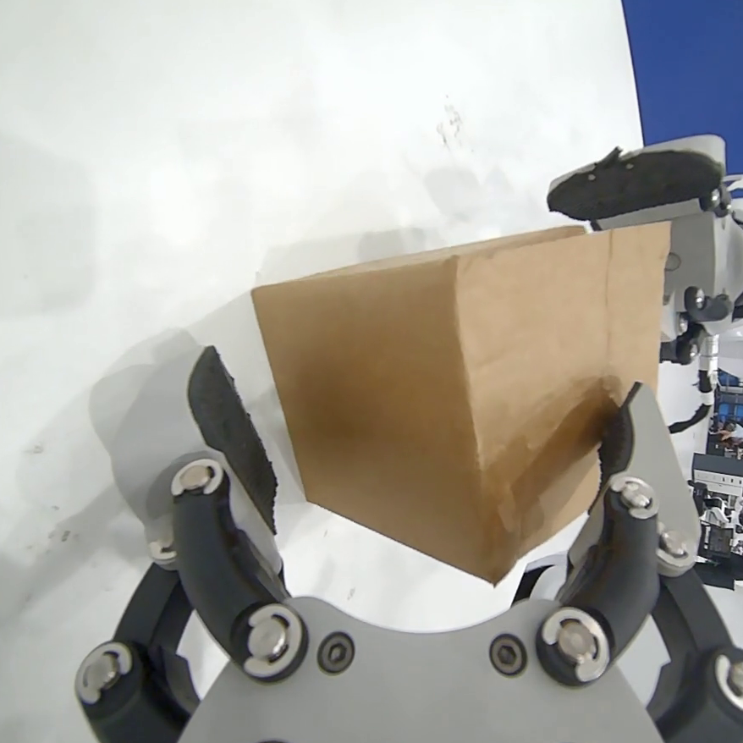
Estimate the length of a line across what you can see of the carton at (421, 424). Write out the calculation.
True size ≈ 12.8 cm
Endpoints: (293, 448), (657, 381)
Apparent size = √((657 - 293)² + (448 - 381)²) = 370 px
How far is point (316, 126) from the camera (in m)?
0.14
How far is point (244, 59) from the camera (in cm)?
12.3
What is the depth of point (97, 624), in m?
0.10
